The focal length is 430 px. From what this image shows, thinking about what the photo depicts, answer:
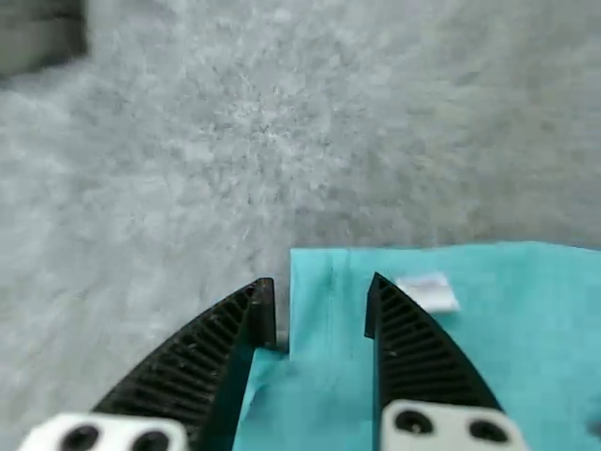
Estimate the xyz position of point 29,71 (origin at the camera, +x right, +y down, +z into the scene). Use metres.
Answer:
(-0.082, -0.047, 0.134)

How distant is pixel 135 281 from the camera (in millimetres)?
142

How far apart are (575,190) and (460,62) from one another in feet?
0.194

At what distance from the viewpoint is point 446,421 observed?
7.2cm

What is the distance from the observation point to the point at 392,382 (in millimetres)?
86

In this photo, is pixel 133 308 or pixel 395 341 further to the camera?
pixel 133 308

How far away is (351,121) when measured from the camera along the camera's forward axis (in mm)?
142

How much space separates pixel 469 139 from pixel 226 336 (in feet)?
0.337

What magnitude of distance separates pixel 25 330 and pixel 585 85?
203 millimetres

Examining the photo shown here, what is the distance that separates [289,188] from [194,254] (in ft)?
0.127

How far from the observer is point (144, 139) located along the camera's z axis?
0.457ft

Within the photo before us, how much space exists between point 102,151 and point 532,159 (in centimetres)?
14.4

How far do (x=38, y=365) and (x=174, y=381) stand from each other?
0.258ft

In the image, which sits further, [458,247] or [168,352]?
[458,247]

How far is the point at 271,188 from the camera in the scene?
0.143 metres

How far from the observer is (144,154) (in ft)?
0.459

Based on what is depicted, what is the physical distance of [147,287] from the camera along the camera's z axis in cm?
14.3

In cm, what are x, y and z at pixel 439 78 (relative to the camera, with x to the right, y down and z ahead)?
(5.0, -4.7, 14.2)

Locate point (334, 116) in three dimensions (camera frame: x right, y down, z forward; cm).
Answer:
(1.5, -3.5, 14.1)

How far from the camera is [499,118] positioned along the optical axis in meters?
0.145

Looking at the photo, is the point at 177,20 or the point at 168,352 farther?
the point at 177,20
